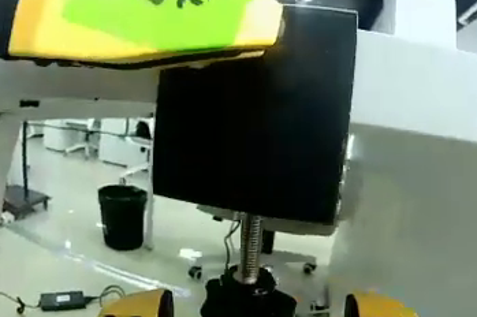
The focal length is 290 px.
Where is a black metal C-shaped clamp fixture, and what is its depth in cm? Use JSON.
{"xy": [254, 116], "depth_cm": 6.5}
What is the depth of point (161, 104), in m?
0.069
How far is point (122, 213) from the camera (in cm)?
127.0
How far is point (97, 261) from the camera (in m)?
1.120
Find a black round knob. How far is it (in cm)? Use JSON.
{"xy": [246, 316], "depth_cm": 8.9}
